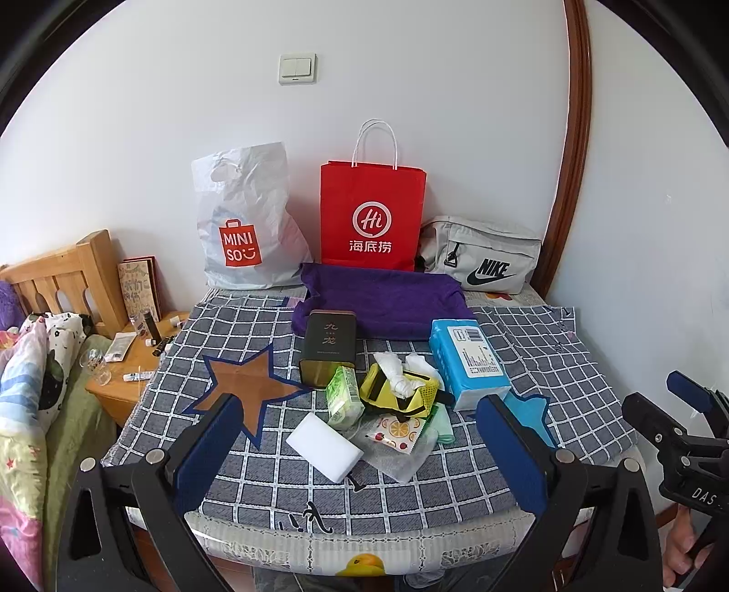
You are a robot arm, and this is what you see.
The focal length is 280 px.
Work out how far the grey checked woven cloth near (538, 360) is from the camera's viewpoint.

The depth is 476 mm.

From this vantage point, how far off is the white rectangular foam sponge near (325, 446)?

Maybe 295 mm.

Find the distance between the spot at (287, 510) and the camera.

About 253 mm.

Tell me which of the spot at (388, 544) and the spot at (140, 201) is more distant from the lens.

The spot at (140, 201), by depth.

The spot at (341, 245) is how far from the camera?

Depth: 632 mm.

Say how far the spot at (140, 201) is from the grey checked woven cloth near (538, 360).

Close to 1112 mm.

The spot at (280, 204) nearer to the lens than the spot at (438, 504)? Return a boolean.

False

